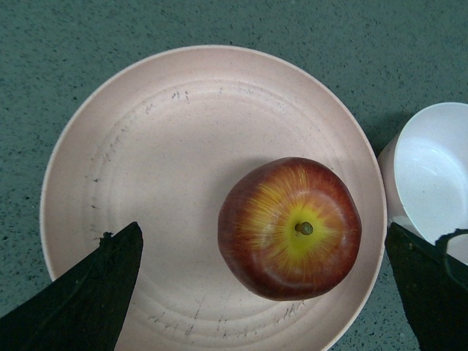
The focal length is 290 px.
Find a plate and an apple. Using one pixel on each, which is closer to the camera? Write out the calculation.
Plate: pixel (153, 151), depth: about 21.6 cm
Apple: pixel (289, 227), depth: about 14.5 cm
Depths: 14.5 < 21.6
Answer: apple
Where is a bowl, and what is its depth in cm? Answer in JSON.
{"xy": [423, 164], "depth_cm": 25.4}
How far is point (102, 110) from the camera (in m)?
0.198
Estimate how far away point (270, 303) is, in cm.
20.3
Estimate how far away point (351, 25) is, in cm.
28.9
